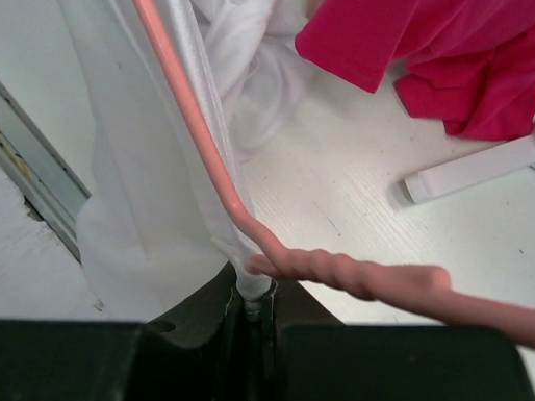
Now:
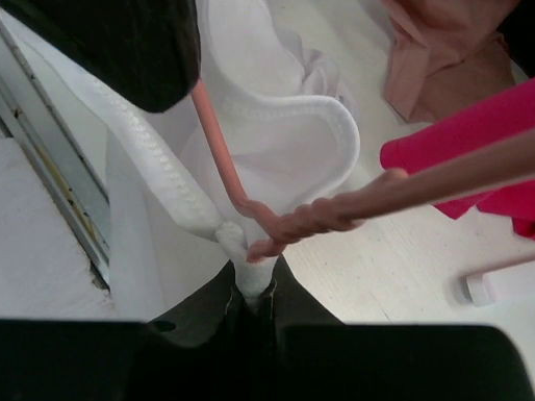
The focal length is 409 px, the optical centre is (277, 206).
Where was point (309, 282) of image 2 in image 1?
[251, 197]
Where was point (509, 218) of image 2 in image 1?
[440, 120]
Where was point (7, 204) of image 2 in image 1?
out of view
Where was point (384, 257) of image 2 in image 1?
[323, 167]
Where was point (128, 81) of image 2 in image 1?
moved
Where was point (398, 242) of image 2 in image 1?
[335, 151]
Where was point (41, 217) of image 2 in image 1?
out of view
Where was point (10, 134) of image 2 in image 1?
out of view
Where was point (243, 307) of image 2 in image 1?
on the gripper
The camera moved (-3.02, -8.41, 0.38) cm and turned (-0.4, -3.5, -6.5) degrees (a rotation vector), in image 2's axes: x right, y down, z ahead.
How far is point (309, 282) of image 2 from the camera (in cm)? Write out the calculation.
In image 1: (251, 197)
Lens distortion: small
Without the rotation = (251, 197) rotated by (0.4, 3.5, 6.5) degrees = (277, 193)
Disparity in y = 193 - 282 = -89 px
Pixels from centre = 193 - 206 = -13 px
Depth = (focal length * move down - pixels from centre * move ahead) / disparity = (409 * (-8.41) - (-13) * 0.38) / (-89) = (-3439.69 - (-4.94)) / (-89) = -3434.75 / (-89) = 38.6 cm
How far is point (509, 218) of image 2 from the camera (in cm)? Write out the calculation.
In image 1: (440, 120)
Lens distortion: small
Without the rotation = (440, 120) rotated by (0.4, 3.5, 6.5) degrees = (479, 136)
Disparity in y = 136 - 218 = -82 px
Pixels from centre = 136 - 206 = -70 px
Depth = (focal length * move down - pixels from centre * move ahead) / disparity = (409 * (-8.41) - (-70) * 0.38) / (-82) = (-3439.69 - (-26.6)) / (-82) = -3413.09 / (-82) = 41.6 cm
